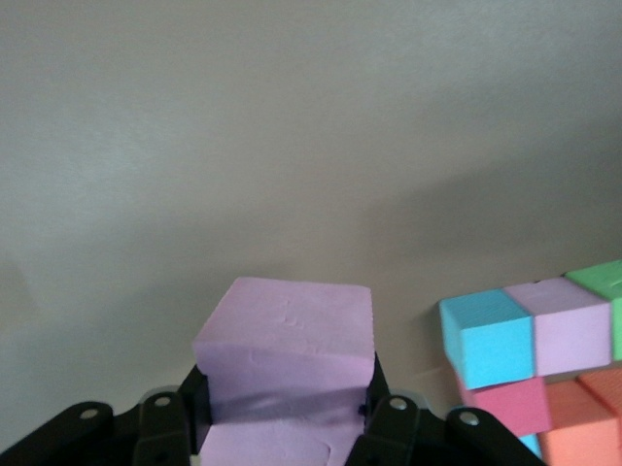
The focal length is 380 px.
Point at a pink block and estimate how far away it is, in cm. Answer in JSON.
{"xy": [284, 349], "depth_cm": 12.2}
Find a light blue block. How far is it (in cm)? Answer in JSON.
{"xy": [487, 327], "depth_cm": 31.1}
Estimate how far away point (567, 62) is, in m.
0.306
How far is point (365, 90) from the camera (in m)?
0.314
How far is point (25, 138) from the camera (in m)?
0.328
